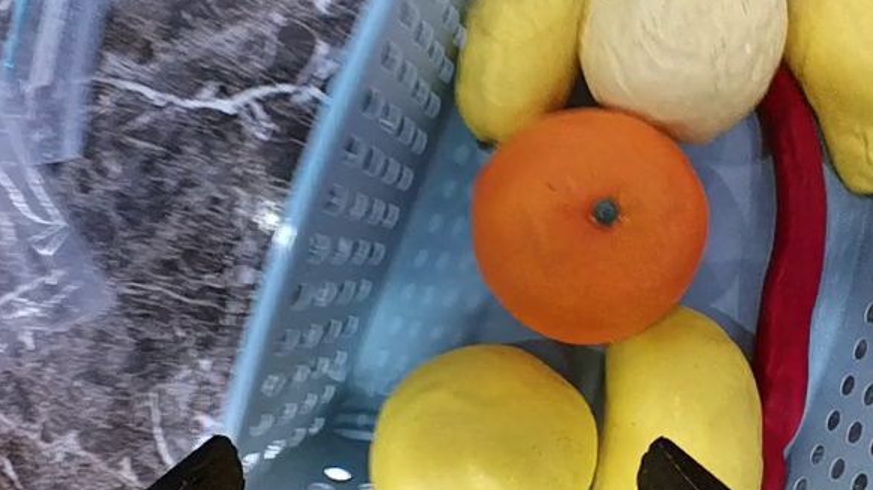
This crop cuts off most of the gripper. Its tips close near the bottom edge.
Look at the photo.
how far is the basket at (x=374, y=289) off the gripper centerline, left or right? Just about 2.6 centimeters to the left.
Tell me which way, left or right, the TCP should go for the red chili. The answer is right.
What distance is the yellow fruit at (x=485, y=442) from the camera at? Its depth is about 13.2 centimeters.
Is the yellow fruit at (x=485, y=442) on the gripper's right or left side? My answer: right.
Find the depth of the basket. Looks like 19.8 centimeters.
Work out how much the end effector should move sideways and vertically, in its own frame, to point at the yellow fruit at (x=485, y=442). The gripper should go 1.2 centimeters to the right and 2.7 centimeters down.
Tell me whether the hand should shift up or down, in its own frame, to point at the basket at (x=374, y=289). To aim directly at the basket at (x=374, y=289), the end effector must shift, in its own frame, down.
